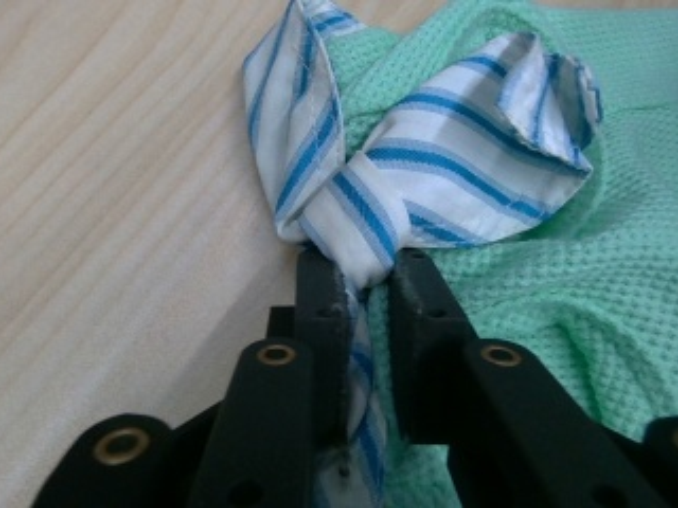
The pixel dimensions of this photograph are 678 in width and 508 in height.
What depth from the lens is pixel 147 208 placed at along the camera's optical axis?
0.118m

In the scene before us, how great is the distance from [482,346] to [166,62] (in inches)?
4.66

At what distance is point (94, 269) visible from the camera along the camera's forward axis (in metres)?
0.111

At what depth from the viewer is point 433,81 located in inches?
3.99

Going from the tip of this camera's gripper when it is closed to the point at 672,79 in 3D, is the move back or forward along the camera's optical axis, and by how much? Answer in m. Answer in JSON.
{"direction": "forward", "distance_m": 0.026}

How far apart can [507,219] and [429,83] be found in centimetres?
3.4

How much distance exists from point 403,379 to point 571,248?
0.046 meters

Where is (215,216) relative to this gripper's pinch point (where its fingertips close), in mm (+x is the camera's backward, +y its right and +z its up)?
(-5, -37, 17)

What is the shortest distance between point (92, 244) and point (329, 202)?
0.211 feet

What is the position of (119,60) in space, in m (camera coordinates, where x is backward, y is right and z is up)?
(-0.132, -0.064, 0.057)

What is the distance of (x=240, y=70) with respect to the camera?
0.134 meters

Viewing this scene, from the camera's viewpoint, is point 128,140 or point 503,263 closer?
point 503,263

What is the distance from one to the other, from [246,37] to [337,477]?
0.123 metres

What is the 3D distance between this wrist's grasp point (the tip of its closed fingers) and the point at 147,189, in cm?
6.1

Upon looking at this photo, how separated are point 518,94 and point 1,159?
130 mm

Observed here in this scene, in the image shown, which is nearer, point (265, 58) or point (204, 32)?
point (265, 58)

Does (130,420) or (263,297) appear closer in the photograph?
(130,420)

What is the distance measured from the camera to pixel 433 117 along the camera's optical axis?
0.099 meters

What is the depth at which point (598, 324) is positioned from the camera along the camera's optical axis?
0.094 meters

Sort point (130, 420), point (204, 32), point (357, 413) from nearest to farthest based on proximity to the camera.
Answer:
point (130, 420), point (357, 413), point (204, 32)

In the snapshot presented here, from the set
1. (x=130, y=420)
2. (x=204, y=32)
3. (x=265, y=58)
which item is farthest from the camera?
(x=204, y=32)

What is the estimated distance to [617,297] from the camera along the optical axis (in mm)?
95

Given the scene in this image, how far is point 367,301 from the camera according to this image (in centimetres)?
9.5

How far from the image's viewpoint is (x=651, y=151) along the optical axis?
0.125 meters

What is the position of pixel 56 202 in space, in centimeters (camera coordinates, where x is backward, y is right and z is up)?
(-11.6, -7.4, 1.4)

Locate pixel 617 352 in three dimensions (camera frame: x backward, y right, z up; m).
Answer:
(-0.094, 0.056, -0.020)

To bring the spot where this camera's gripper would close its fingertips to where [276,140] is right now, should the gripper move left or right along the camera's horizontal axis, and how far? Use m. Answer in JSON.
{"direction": "left", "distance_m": 0.018}
